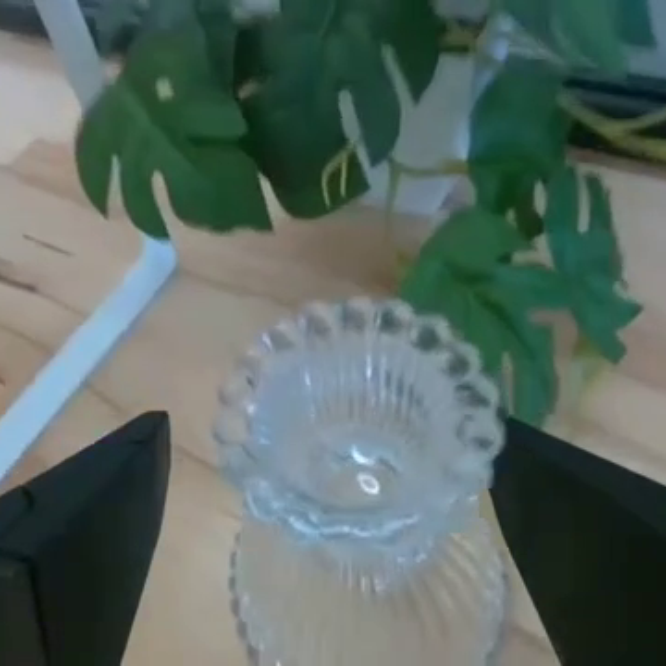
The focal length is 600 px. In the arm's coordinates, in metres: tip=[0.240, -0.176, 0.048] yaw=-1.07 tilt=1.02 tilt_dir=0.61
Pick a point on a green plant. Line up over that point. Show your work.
Green plant: at (309, 111)
Spot straight below the gripper: (355, 551)
Offset right in the image ≈ -0.001 m
Offset up in the image ≈ 0.082 m
Image right, in the arm's axes = (cos(yaw), sin(yaw)) = (cos(-1.07), sin(-1.07)) = (0.480, -0.877)
Image up, in the arm's axes = (-sin(yaw), cos(yaw)) = (0.877, 0.480)
Move = offset right * image right + offset up * image up = -0.001 * (0.480, -0.877) + 0.082 * (0.877, 0.480) = (0.071, 0.040) m
Target = tip + move = (0.240, -0.176) + (0.071, 0.040) = (0.311, -0.136) m
Distance to move = sqrt(0.071^2 + 0.040^2) = 0.081 m
Lined up before moving (within 0.02 m)? 0.081 >= 0.02, so no
